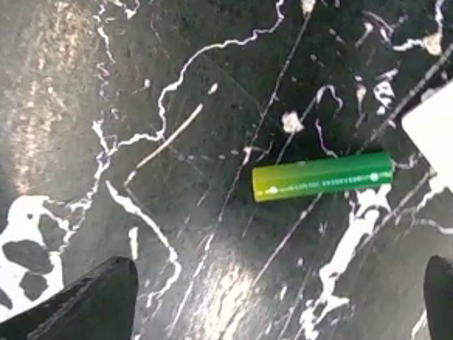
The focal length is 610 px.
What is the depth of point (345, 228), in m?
0.20
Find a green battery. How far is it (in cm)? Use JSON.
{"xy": [362, 171], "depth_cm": 18.7}
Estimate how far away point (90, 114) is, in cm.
18.9
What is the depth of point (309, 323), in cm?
20.8
